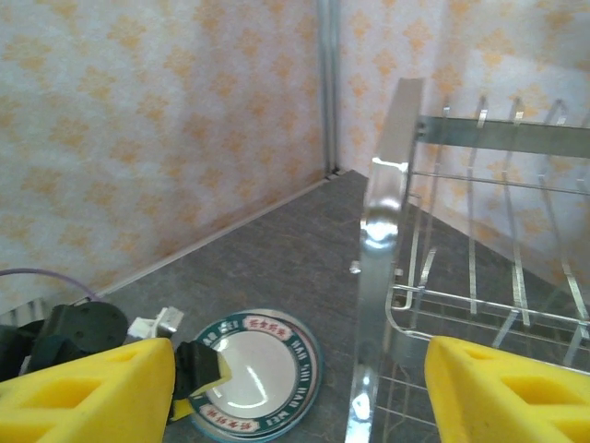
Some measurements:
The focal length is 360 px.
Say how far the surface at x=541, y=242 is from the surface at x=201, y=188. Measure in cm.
Roughly 65.6 centimeters in a straight line.
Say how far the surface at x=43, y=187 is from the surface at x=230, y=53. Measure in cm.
Roughly 40.4 centimeters in a straight line.
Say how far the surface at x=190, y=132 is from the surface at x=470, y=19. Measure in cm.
Roughly 51.9 centimeters in a straight line.
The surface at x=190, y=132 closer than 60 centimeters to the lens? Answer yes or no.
No
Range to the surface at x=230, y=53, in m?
It's roughly 0.678 meters from the lens.
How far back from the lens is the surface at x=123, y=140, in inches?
Around 25.1 inches.
